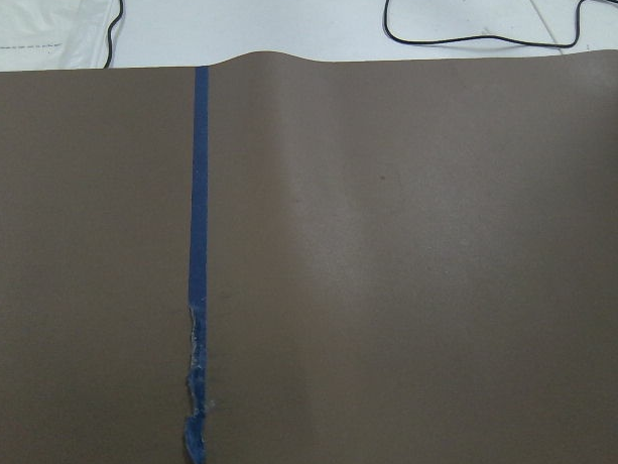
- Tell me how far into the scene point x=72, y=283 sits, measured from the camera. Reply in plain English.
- Point x=72, y=283 is at a depth of 26.6 cm.
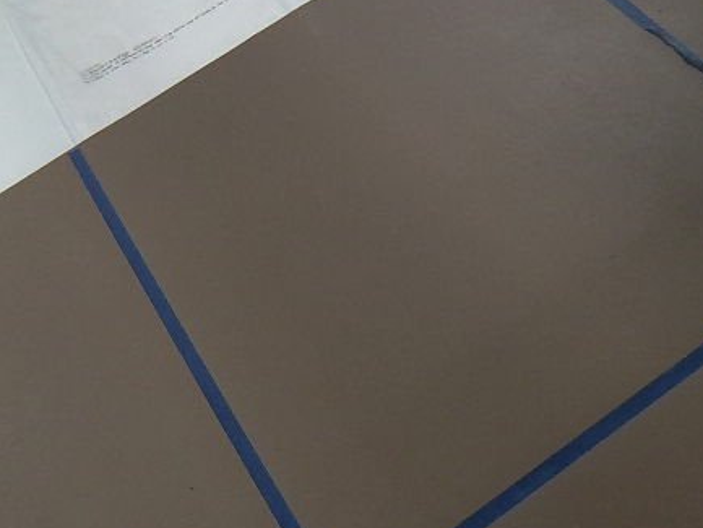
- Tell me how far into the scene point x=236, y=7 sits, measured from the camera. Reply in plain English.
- Point x=236, y=7 is at a depth of 77.4 cm.
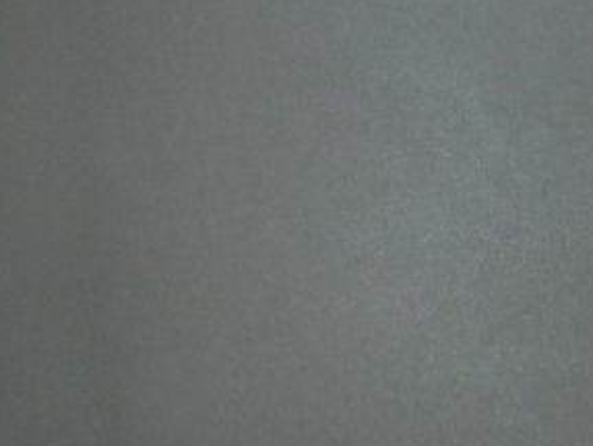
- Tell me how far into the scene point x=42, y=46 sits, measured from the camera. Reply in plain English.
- Point x=42, y=46 is at a depth of 33.1 cm.
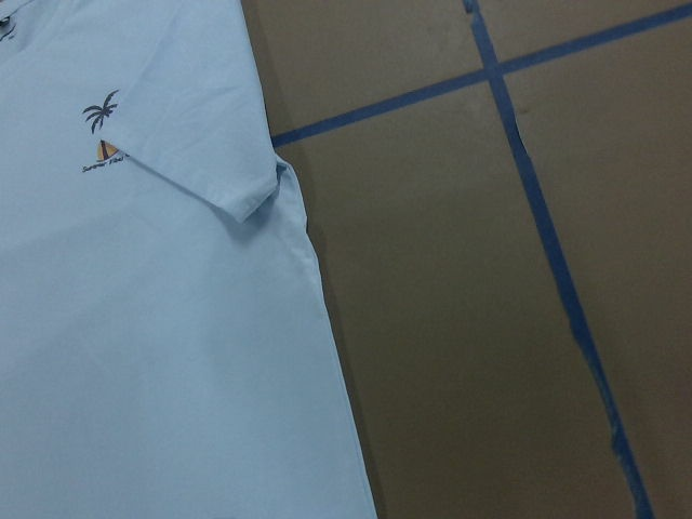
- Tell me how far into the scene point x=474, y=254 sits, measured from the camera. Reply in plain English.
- Point x=474, y=254 is at a depth of 32.4 cm.
